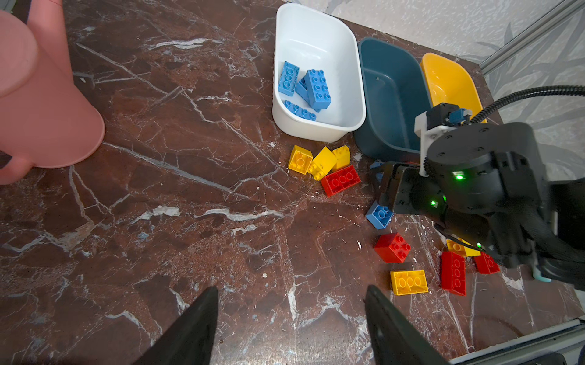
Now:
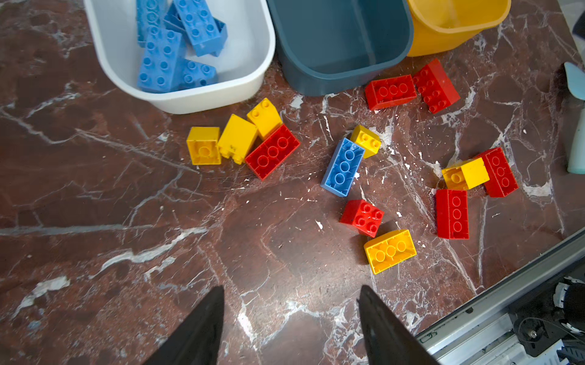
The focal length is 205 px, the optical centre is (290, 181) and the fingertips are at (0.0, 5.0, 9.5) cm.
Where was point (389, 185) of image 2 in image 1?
[410, 236]
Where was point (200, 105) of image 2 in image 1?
[304, 133]
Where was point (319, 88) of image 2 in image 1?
[378, 151]
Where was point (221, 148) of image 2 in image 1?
[313, 163]
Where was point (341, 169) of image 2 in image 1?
[383, 209]
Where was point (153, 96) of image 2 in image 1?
[291, 114]
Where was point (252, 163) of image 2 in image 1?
[329, 181]
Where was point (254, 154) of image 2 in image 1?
[331, 176]
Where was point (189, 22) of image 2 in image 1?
[317, 89]
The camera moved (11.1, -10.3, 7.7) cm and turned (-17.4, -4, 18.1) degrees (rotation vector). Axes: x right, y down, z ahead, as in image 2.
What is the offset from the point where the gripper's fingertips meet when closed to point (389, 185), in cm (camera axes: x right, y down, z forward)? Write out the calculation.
Match in image 1: (410, 236)
Lens distortion: small, but non-square pixels can throw off triangulation
Depth ≈ 29.2 cm
Right of the camera = (x - centre x) · depth / focal length = (389 - 290) · 29.2 / 205 = 14.1 cm
Down from the camera = (y - centre y) · depth / focal length = (185 - 181) · 29.2 / 205 = 0.6 cm
From the fingertips = (right, down, depth) - fingertips = (14.1, 0.6, 29.2) - (0.0, 5.0, 9.5) = (14.1, -4.4, 19.7) cm
Would the fingertips close on that exact spot? no
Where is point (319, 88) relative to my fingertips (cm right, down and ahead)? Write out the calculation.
Match in image 1: (378, 151)
Lens distortion: small
Without the rotation = (378, 151) rotated by (17.4, 4, -18.1) degrees = (381, 47)
Parallax in x = 381 - 319 = 62 px
Pixels from centre = 381 - 290 = 91 px
Depth = (focal length · move right - pixels from centre · move ahead) / parallax = (205 · 11.1 - 91 · 7.7) / 62 = (2275.5 - 700.7) / 62 = 1574.8 / 62 = 25.4 cm
Right of the camera ≈ 3.6 cm
Down from the camera ≈ -10.9 cm
From the fingertips = (right, down, depth) - fingertips = (3.6, -10.9, 25.4) - (0.0, 5.0, 9.5) = (3.6, -15.9, 15.9) cm
Would the fingertips close on that exact spot? no
